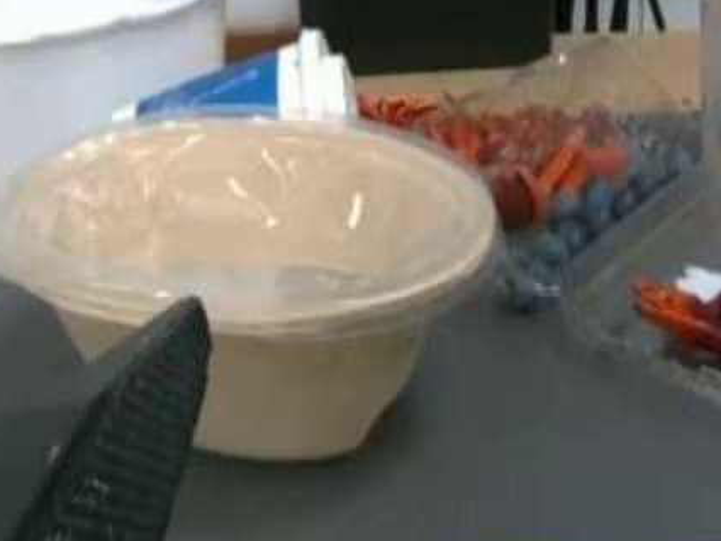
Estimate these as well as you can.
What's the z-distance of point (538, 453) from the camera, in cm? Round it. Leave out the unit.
31

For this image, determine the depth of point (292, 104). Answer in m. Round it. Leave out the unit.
0.41

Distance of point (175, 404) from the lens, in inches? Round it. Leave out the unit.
5

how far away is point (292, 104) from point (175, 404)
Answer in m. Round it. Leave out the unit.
0.30

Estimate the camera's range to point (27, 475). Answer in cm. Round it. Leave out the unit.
9

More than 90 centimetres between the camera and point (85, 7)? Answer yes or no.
no

